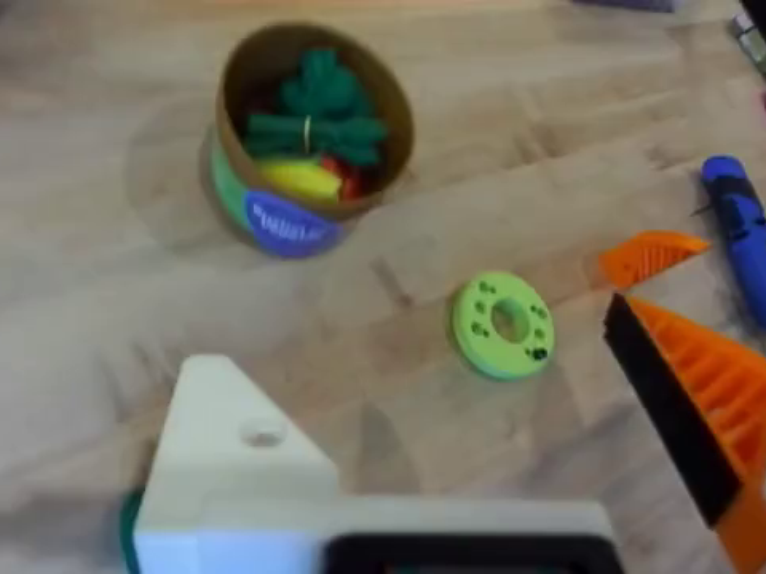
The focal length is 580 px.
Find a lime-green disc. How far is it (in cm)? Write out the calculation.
Position in the image: (505, 329)
Opposite edges: (469, 282), (535, 370)
Span in pixels = √((535 − 469)² + (370 − 282)²) = 110 px
Physical span ≈ 8.8 cm
Distance = focal length × physical span / span in pixels = 580 × 8.8 / 110 = 46.4 cm
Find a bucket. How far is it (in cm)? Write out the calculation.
Position in the image: (296, 225)
Opposite edges: (223, 209), (376, 57)
Span in pixels = √((376 − 223)² + (209 − 57)²) = 216 px
Physical span ≈ 15.4 cm
Distance = focal length × physical span / span in pixels = 580 × 15.4 / 216 = 41.4 cm
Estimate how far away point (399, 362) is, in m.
0.450
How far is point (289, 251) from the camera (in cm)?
42.8
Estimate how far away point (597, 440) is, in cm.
48.5
